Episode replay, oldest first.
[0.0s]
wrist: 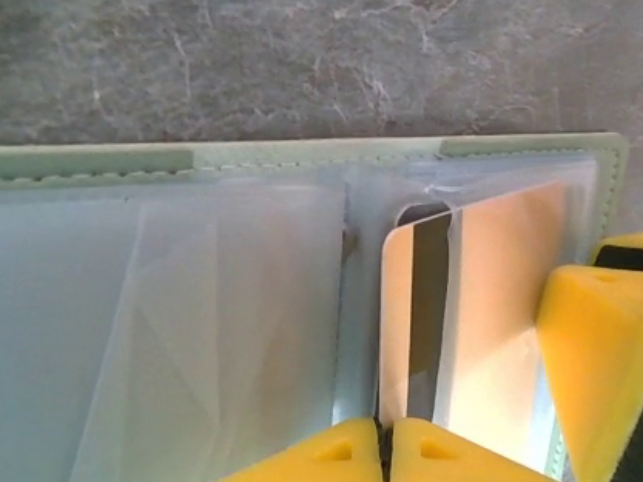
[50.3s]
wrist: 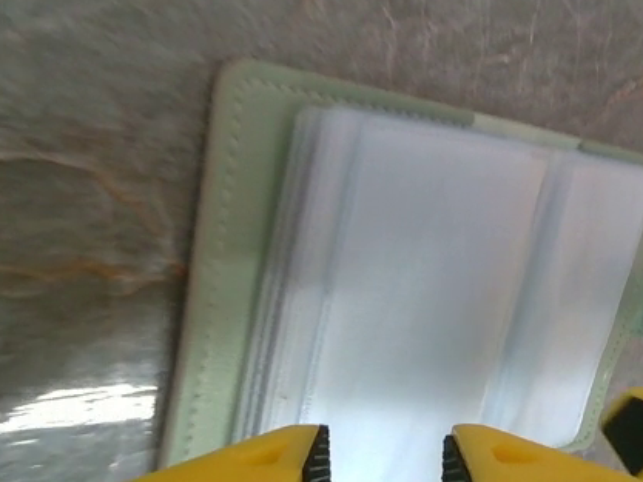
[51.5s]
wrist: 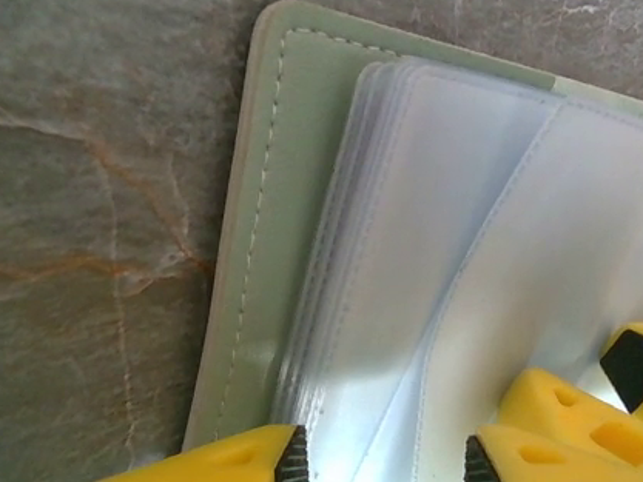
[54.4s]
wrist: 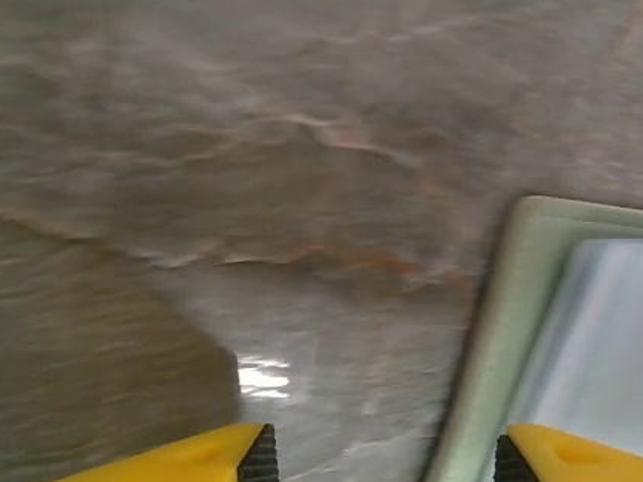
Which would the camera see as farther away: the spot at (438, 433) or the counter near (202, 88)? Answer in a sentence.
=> Of the spot at (438, 433) and the counter near (202, 88), the more distant from the viewpoint is the spot at (438, 433).
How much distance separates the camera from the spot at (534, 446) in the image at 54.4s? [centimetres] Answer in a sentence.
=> The depth of the spot at (534, 446) in the image at 54.4s is 7.9 cm.
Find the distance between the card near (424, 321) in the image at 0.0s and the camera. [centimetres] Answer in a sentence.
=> The estimated depth of the card near (424, 321) in the image at 0.0s from the camera is 10.4 cm.
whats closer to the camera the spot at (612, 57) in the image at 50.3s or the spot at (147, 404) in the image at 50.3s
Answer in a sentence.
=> Measured from the camera, the closer of the spot at (612, 57) in the image at 50.3s and the spot at (147, 404) in the image at 50.3s is the spot at (147, 404) in the image at 50.3s.
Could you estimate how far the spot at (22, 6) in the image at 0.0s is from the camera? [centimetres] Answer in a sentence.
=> The estimated depth of the spot at (22, 6) in the image at 0.0s from the camera is 6.8 cm.
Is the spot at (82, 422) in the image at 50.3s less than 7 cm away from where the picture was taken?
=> No
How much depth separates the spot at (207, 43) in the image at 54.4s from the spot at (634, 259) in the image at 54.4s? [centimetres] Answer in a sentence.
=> Relative to the camera, the spot at (634, 259) in the image at 54.4s is deeper than the spot at (207, 43) in the image at 54.4s by 5.0 cm.
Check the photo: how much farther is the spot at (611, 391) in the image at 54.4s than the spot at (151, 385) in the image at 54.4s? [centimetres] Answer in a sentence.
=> Along the viewing axis, the spot at (611, 391) in the image at 54.4s lies beyond the spot at (151, 385) in the image at 54.4s by 4.9 cm.
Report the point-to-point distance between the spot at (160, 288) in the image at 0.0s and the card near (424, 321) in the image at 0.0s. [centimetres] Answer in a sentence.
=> In the real scene, the spot at (160, 288) in the image at 0.0s and the card near (424, 321) in the image at 0.0s are separated by 4.6 cm, point to point.
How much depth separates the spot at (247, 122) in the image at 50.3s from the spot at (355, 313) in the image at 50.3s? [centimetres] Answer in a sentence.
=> The range offset of the spot at (355, 313) in the image at 50.3s beyond the spot at (247, 122) in the image at 50.3s is 2.2 cm.
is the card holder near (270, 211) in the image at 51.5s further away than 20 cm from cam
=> No
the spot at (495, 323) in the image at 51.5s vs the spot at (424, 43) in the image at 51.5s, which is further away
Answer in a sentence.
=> Measured from the camera, the farther of the spot at (495, 323) in the image at 51.5s and the spot at (424, 43) in the image at 51.5s is the spot at (495, 323) in the image at 51.5s.
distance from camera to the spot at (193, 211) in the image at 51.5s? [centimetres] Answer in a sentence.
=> Judging by eye, the spot at (193, 211) in the image at 51.5s is 8.4 cm from the camera.
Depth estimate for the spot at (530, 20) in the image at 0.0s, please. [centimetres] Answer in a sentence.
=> Measured from the camera, the spot at (530, 20) in the image at 0.0s is 10.7 cm away.
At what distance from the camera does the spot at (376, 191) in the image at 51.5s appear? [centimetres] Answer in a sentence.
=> The spot at (376, 191) in the image at 51.5s appears at a camera distance of 9.0 cm.
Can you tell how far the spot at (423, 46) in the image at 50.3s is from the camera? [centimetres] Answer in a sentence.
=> The spot at (423, 46) in the image at 50.3s has a depth from the camera of 12.2 cm.
